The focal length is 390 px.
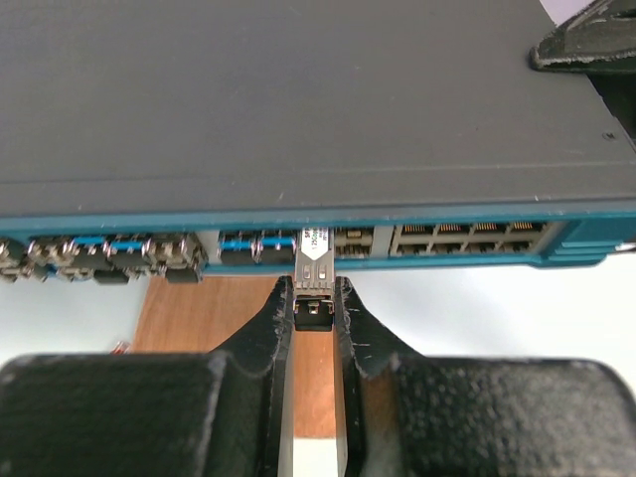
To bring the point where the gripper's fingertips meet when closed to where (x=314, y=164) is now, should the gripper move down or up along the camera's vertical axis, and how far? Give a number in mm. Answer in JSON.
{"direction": "up", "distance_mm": 47}

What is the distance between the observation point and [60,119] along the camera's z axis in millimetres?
165

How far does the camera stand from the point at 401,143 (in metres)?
0.151

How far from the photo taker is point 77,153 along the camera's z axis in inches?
6.05

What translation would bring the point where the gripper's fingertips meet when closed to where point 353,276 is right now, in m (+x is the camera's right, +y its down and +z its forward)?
(0.040, 0.025, 0.323)

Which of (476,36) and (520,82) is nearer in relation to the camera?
(520,82)

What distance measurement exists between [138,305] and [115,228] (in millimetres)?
351

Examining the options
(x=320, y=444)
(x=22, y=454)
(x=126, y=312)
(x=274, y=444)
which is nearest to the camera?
(x=22, y=454)

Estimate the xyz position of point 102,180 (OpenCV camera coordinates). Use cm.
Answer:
(-8.3, -2.3, 14.6)

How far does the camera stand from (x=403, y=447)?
4.0 cm

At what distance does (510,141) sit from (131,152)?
0.149 m

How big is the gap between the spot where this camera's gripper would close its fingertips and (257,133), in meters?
0.066

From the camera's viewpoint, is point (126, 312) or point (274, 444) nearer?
point (274, 444)

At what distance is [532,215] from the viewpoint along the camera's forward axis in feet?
0.437

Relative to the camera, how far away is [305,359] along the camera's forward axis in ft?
1.348

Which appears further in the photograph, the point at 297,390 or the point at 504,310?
the point at 504,310

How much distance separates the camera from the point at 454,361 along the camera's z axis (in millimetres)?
35

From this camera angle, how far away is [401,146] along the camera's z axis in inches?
5.90

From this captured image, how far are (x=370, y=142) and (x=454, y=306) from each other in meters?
0.349

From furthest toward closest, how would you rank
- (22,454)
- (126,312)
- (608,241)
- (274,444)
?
(126,312) > (608,241) > (274,444) > (22,454)

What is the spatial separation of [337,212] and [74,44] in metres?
0.170

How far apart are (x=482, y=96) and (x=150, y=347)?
0.395 m

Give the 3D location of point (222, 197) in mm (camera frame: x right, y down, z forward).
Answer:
(-36, -16, 140)

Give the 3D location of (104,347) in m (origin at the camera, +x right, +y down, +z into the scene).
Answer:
(-0.238, 0.116, 0.423)

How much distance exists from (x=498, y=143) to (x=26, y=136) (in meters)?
0.191

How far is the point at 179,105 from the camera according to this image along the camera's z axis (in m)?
0.167

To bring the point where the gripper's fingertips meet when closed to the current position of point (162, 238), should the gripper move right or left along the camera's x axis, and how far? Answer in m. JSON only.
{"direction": "left", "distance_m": 0.056}
